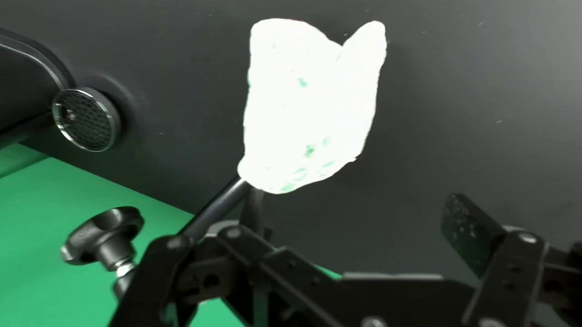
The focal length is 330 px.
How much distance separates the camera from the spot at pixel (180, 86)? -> 16.8 inches
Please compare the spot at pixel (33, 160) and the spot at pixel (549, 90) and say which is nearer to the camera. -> the spot at pixel (549, 90)
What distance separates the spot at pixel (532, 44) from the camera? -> 12.7 inches
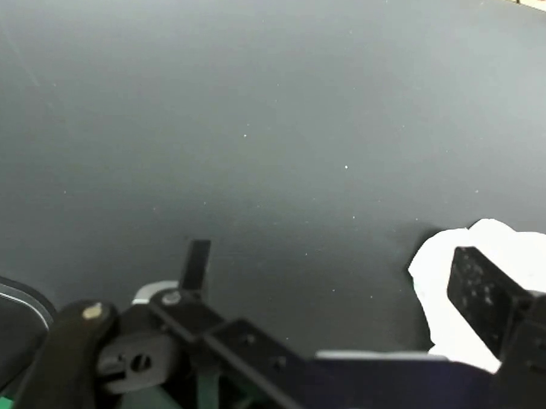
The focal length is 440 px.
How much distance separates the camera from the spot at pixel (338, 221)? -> 20.6 inches
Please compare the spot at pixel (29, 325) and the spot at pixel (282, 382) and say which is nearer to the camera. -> the spot at pixel (282, 382)
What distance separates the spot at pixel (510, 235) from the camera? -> 19.8 inches
